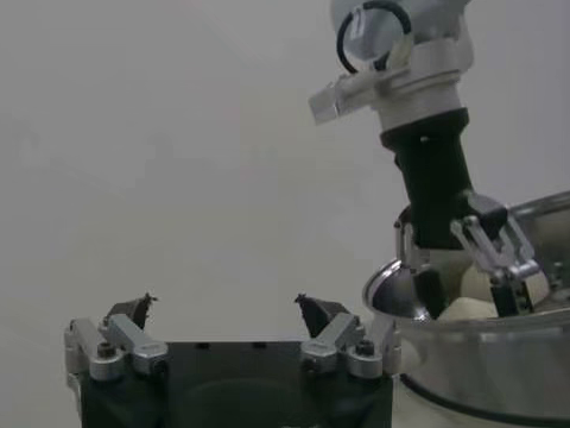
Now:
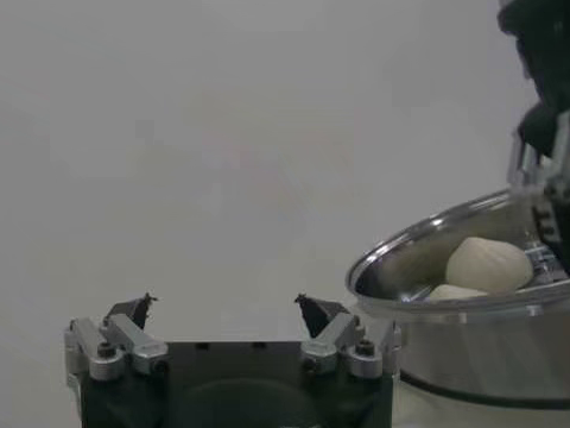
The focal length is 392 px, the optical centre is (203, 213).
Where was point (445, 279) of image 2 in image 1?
[460, 298]
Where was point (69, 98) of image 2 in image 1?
[88, 109]
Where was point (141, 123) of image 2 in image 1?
[158, 135]
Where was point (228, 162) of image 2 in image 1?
[242, 175]
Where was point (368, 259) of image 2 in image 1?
[384, 274]
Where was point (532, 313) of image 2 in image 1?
[554, 335]
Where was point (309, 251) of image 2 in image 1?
[321, 264]
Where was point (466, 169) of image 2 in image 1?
[477, 185]
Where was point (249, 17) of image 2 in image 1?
[266, 33]
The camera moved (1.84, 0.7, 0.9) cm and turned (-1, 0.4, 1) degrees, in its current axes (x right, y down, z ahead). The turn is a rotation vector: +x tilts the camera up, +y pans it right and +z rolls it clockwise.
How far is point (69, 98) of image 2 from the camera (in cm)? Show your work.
Same point in image 1: (88, 109)
Lens distortion: small
Corrected for the turn = (88, 109) rotated by (1, -0.4, -1) degrees = (83, 103)
Shift in x = 83 - 69 = 14 px
Pixels from centre = 83 - 203 = -120 px
Depth = (focal length * move right - pixels from centre * move ahead) / shift = (392 * 1.84 - (-120) * 0.9) / 14 = (721.28 - (-108)) / 14 = 829.28 / 14 = 59.2 cm
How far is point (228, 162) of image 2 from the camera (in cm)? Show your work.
Same point in image 1: (242, 175)
Lens distortion: small
Corrected for the turn = (242, 175) rotated by (1, -0.4, -1) degrees = (239, 167)
Shift in x = 239 - 228 = 11 px
Pixels from centre = 239 - 203 = 36 px
Depth = (focal length * move right - pixels from centre * move ahead) / shift = (392 * 1.84 - 36 * 0.9) / 11 = (721.28 - 32.4) / 11 = 688.88 / 11 = 62.6 cm
